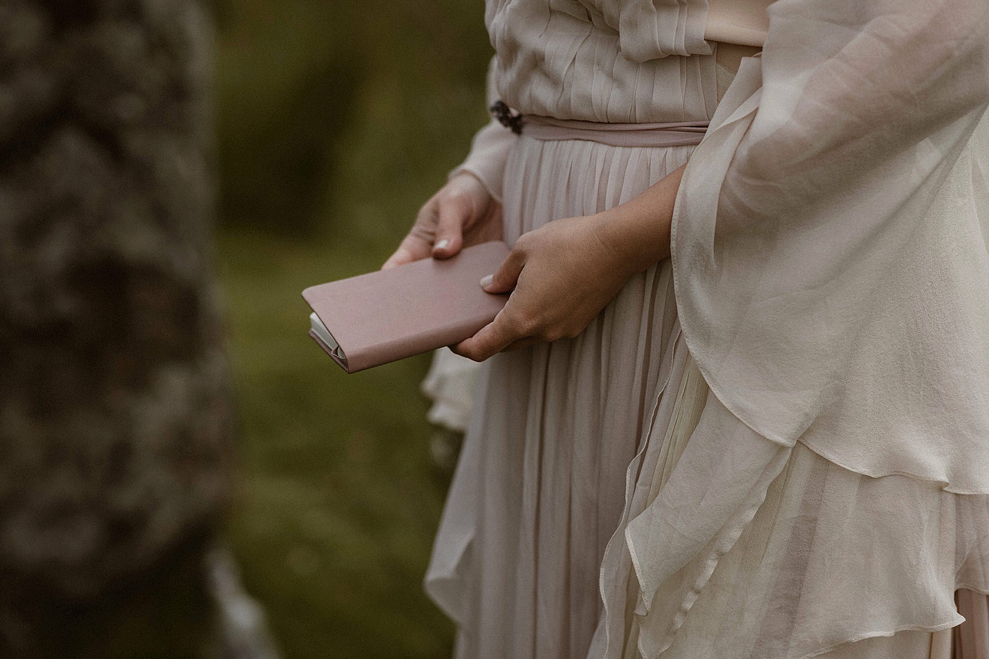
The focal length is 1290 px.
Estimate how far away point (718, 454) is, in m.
0.815
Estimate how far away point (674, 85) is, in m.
0.846
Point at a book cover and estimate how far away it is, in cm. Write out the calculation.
Location: (405, 307)
Edge pixels: (310, 335), (504, 258)
Size in the image = √((504 - 310)² + (335 - 258)²) = 209 px
Actual size ≈ 14.5 cm
Depth = focal length · actual size / size in the image = 1290 · 14.5 / 209 = 89.5 cm
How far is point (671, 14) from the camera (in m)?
0.824
